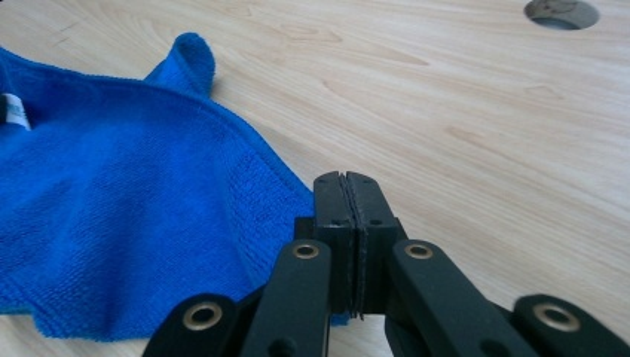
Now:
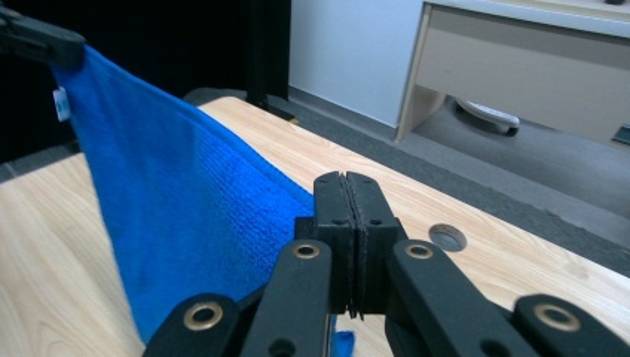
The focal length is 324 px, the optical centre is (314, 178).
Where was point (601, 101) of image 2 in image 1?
out of view
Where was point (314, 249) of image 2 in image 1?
on the gripper
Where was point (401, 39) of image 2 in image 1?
out of view
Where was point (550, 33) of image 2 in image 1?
out of view
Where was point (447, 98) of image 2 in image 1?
out of view
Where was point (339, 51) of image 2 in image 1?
out of view
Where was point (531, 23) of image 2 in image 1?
out of view
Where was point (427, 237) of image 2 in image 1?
[522, 18]
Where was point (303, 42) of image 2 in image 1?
out of view
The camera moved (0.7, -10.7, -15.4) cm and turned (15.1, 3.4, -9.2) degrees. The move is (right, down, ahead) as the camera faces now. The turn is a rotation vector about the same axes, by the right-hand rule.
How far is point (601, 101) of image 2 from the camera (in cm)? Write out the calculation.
Same point in image 1: out of view, so can't triangulate
Depth by eye ≈ 111.7 cm
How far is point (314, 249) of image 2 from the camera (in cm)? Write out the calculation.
Same point in image 1: it moves with the camera, so can't triangulate
Depth by eye ≈ 7.1 cm
